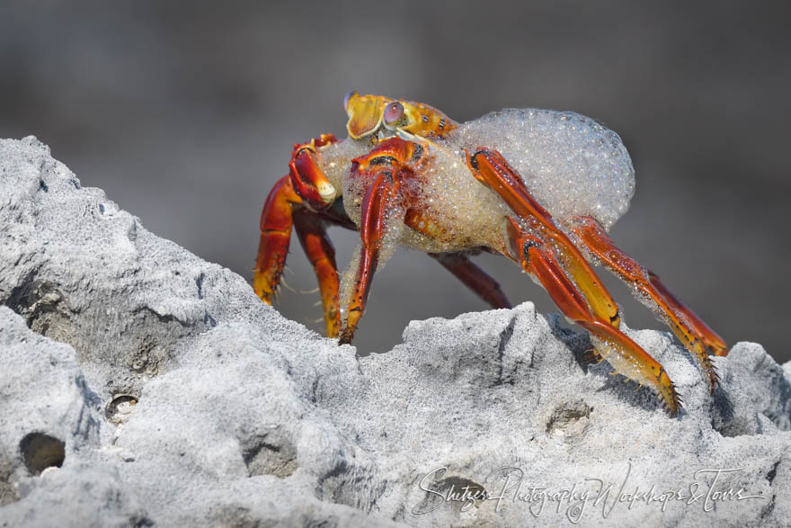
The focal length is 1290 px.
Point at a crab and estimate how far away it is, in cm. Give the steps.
Position in the image: (473, 214)
Endpoints: (289, 167), (724, 344)
Size in pixels = sqrt((724 - 289)**2 + (344 - 167)**2) = 470 px
Actual size ~ 10.5 cm
Distance = focal length * actual size / size in pixels = 1290 * 10.5 / 470 = 28.8 cm
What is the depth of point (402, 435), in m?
0.23
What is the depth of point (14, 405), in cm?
20.7
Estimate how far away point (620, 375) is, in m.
0.24
